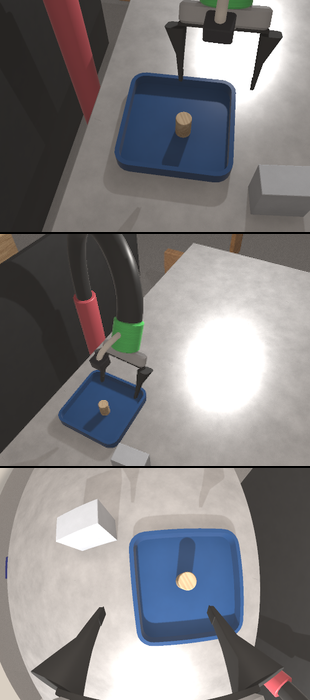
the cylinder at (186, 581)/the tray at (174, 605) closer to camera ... cylinder
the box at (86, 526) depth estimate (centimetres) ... 16.4
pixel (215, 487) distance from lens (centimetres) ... 23.3
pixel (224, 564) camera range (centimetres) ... 23.3
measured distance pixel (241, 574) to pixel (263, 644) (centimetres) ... 65.7
